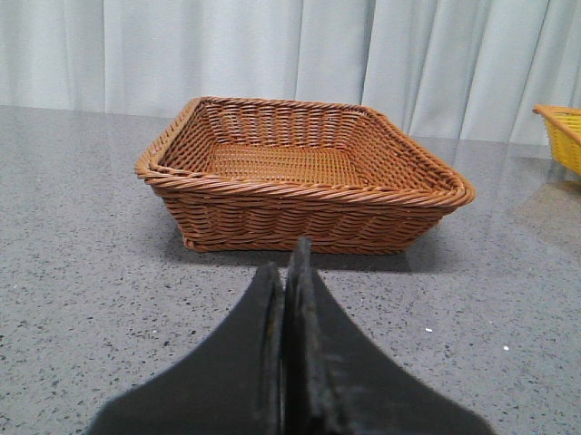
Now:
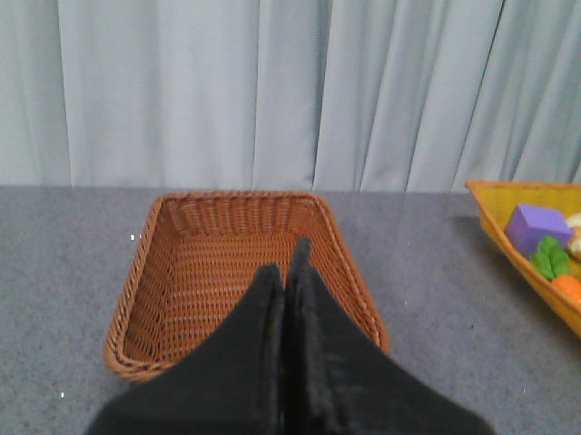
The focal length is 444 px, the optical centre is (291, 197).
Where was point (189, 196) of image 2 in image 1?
[228, 100]
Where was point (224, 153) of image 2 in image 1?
[265, 83]
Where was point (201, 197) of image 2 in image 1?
[241, 101]
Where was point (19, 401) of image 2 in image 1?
[31, 239]
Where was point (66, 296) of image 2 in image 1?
[94, 175]
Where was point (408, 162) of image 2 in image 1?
[462, 105]
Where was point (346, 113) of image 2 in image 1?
[397, 41]
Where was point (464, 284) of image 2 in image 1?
[540, 197]
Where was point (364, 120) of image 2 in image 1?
[416, 53]
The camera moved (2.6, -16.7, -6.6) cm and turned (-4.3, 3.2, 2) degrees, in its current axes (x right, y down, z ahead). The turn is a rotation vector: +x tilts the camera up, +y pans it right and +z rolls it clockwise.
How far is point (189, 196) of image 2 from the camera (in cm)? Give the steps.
In image 1: (228, 100)
Lens distortion: small
Corrected for the turn = (228, 100) rotated by (4.3, -3.2, -2) degrees = (197, 66)
Parallax in y = 66 - 196 = -130 px
Pixels from centre = 66 - 197 = -131 px
Depth = (focal length × move down - pixels from centre × move ahead) / parallax = (444 × (-16.7) - (-131) × (-6.6)) / (-130) = (-7414.8 - 864.6) / (-130) = -8279.4 / (-130) = 63.7 cm
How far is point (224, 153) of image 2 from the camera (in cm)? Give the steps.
In image 1: (265, 83)
Lens distortion: small
Corrected for the turn = (265, 83) rotated by (4.3, -3.2, -2) degrees = (234, 47)
Parallax in y = 47 - 153 = -106 px
Pixels from centre = 47 - 197 = -150 px
Depth = (focal length × move down - pixels from centre × move ahead) / parallax = (444 × (-16.7) - (-150) × (-6.6)) / (-106) = (-7414.8 - 990) / (-106) = -8404.8 / (-106) = 79.3 cm
